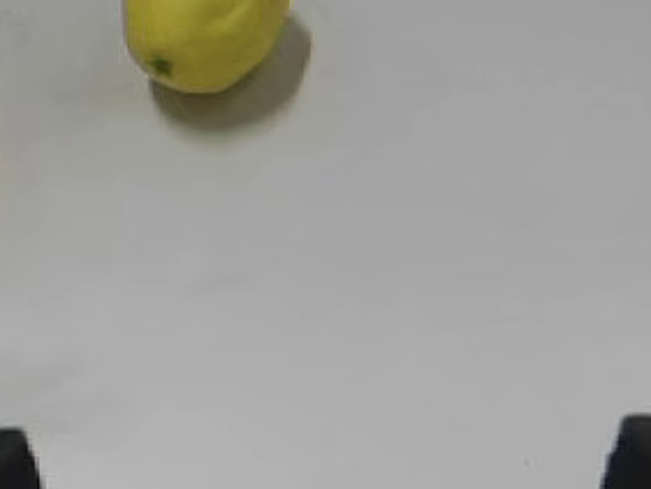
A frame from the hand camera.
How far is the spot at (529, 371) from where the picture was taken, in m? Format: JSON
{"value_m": 0.398}
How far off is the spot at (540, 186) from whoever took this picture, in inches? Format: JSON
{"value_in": 17.8}
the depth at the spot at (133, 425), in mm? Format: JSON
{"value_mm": 394}
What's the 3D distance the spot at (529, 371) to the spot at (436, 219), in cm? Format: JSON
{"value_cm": 7.7}
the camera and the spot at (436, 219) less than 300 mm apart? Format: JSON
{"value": false}
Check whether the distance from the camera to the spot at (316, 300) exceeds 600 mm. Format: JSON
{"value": false}
